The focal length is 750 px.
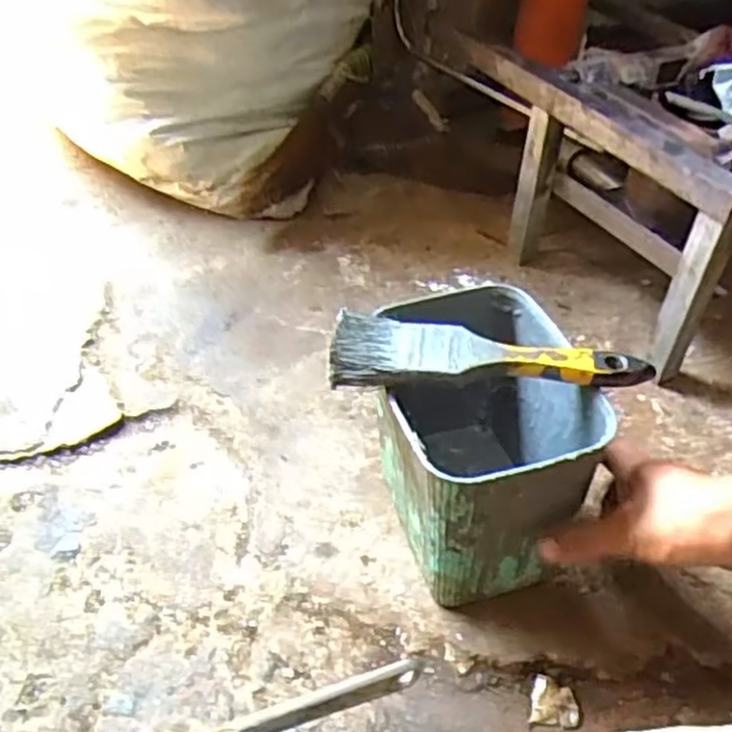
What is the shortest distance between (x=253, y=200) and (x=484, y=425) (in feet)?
1.35

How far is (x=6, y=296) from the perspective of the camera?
84.0 cm

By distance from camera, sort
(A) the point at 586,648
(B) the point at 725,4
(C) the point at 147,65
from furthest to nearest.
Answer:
(B) the point at 725,4
(C) the point at 147,65
(A) the point at 586,648

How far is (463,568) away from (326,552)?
0.414 feet

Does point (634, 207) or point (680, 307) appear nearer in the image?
point (680, 307)

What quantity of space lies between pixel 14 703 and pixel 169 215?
62.1cm

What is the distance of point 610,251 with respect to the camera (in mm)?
867

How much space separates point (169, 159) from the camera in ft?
2.99

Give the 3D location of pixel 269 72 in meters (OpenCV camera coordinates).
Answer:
(-0.114, -0.345, 0.892)

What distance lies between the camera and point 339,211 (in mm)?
935

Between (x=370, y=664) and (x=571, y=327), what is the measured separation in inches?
16.13

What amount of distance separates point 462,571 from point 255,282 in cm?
44.7

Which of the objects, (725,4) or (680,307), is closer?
(680,307)

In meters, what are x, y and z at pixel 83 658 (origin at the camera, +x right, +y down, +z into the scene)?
(-0.194, 0.201, 0.509)

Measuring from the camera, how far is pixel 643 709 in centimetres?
49.2

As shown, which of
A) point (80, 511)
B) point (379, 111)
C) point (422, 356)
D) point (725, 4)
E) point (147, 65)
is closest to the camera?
point (422, 356)

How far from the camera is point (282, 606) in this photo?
0.54m

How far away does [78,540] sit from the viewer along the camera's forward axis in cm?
58.5

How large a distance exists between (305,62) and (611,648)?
0.72 m

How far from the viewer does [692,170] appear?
0.58 metres

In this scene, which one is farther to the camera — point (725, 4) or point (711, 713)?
point (725, 4)

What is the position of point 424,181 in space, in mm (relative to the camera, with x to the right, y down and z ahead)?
(77, -244, 998)

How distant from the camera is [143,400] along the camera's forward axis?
703 mm
